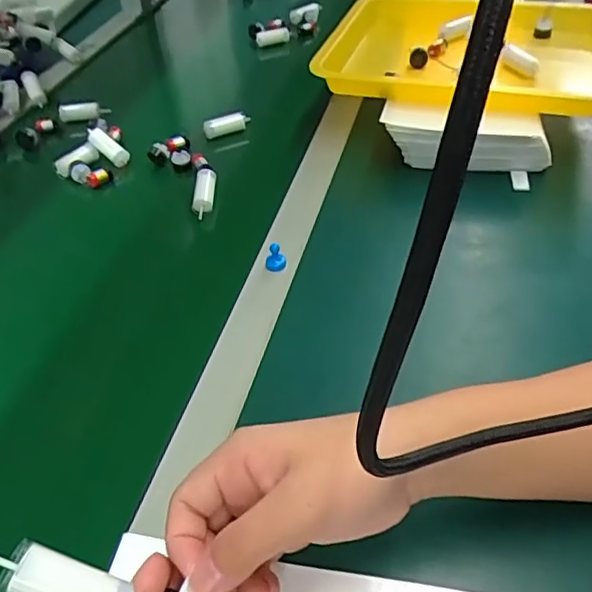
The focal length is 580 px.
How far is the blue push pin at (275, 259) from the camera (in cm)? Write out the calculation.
Opposite edges: (275, 242), (275, 272)
Real span: about 2.7 cm
Apparent span = 272 - 242 = 30 px
Distance from the camera = focal length * real span / apparent span = 580 * 2.7 / 30 = 52.2 cm
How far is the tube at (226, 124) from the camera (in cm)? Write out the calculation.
Opposite edges: (203, 131), (250, 118)
Real span: about 6.1 cm
Apparent span = sqrt((250 - 203)^2 + (131 - 118)^2) = 49 px
Distance from the camera = focal length * real span / apparent span = 580 * 6.1 / 49 = 72.2 cm
